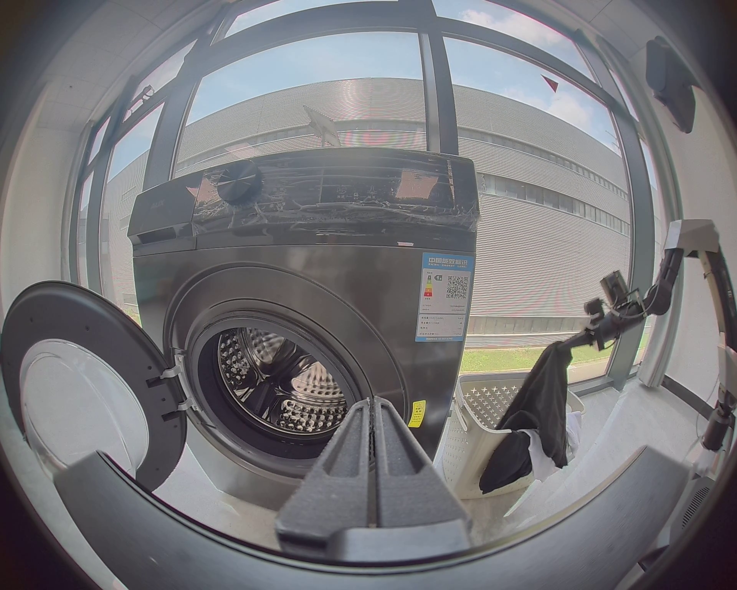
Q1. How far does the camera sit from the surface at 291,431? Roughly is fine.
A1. about 380 mm

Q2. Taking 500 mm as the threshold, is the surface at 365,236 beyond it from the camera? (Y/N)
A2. N

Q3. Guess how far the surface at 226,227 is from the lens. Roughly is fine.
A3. about 217 mm

